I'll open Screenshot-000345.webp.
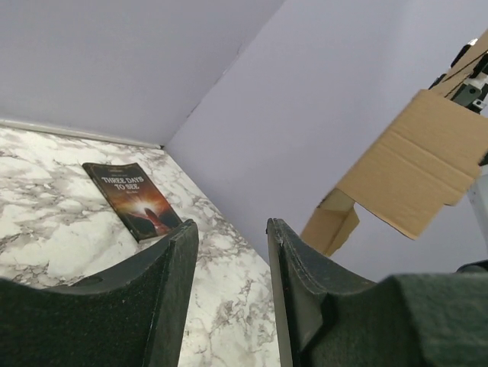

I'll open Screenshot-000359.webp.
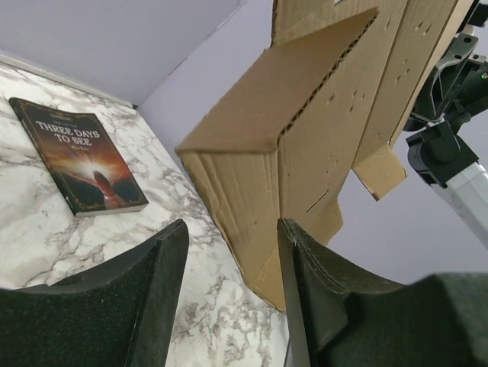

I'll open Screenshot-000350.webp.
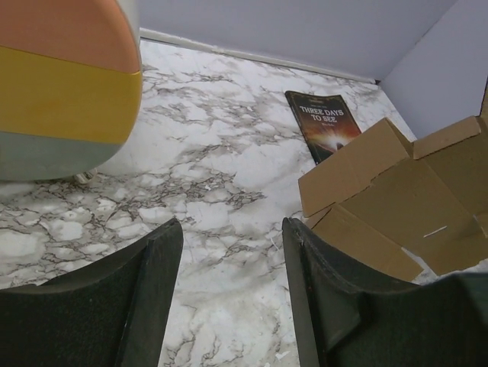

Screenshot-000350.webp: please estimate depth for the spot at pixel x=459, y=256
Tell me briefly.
Roughly 39.5 cm.

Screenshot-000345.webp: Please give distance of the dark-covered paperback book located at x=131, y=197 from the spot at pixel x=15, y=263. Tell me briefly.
My estimate is 28.2 cm.

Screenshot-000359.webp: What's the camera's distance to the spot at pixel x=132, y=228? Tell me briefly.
Approximately 47.7 cm.

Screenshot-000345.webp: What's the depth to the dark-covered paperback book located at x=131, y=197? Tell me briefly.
62.9 cm or so.

